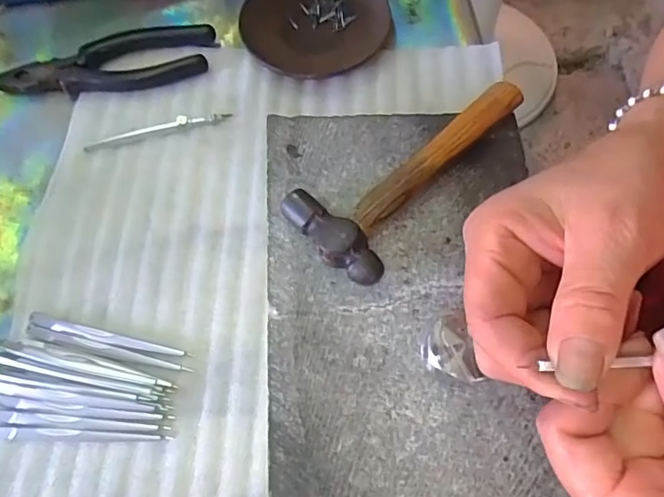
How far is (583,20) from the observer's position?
113.2 cm

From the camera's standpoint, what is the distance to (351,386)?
25.4 centimetres

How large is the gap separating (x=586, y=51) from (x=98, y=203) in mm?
1084

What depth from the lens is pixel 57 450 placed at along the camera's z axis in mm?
298

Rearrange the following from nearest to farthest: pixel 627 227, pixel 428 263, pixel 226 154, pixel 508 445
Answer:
pixel 627 227 < pixel 508 445 < pixel 428 263 < pixel 226 154

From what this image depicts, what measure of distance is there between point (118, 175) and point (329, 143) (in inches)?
6.46

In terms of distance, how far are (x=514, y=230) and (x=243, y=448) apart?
0.197 metres

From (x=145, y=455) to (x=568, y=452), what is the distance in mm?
227

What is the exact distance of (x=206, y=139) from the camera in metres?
0.385

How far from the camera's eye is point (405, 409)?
24.9 centimetres

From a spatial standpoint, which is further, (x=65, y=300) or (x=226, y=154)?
(x=226, y=154)

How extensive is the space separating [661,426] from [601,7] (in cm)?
122.7

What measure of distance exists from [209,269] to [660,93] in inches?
10.44

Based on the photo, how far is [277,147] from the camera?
0.312 meters

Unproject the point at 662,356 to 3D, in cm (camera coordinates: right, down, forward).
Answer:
(10.6, 3.5, 16.6)

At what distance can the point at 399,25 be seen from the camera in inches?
16.56

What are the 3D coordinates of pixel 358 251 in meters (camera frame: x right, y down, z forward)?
(0.014, 0.002, 0.262)

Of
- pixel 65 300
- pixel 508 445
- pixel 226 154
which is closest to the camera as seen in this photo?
pixel 508 445

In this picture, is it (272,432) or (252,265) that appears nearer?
(272,432)

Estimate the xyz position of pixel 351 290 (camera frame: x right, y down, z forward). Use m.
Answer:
(0.010, 0.022, 0.273)

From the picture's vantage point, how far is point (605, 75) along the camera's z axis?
3.566 feet

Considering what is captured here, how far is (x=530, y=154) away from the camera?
1.023 meters

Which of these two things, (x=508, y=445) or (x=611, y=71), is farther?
(x=611, y=71)
